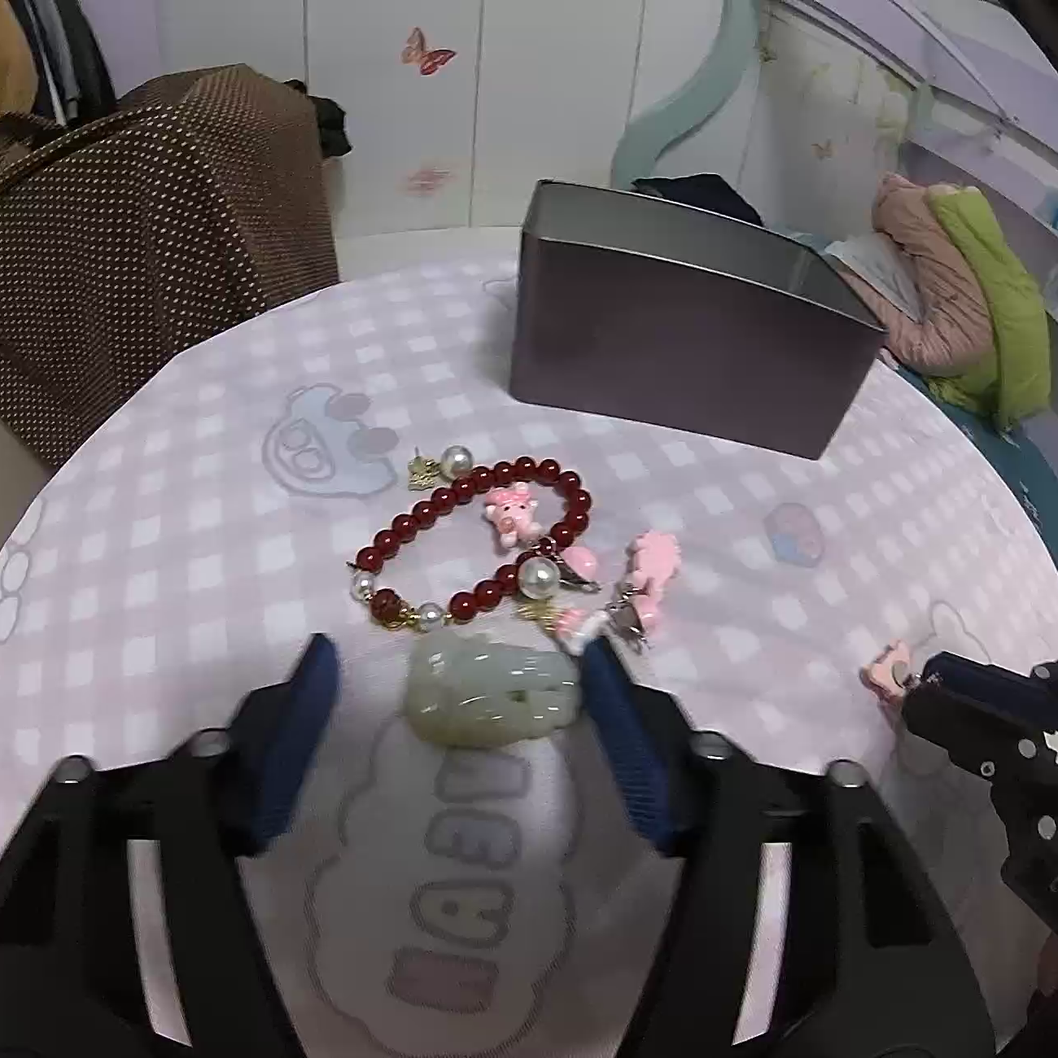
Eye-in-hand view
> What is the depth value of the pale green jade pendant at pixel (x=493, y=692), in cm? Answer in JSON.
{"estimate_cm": 11.3}
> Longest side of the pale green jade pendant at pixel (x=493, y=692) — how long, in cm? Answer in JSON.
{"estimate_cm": 4.3}
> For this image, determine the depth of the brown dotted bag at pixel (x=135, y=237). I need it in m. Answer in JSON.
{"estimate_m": 0.380}
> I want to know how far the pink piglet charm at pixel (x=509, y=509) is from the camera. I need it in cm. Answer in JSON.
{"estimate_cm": 14.7}
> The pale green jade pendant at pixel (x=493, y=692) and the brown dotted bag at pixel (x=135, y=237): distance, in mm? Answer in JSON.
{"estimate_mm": 559}
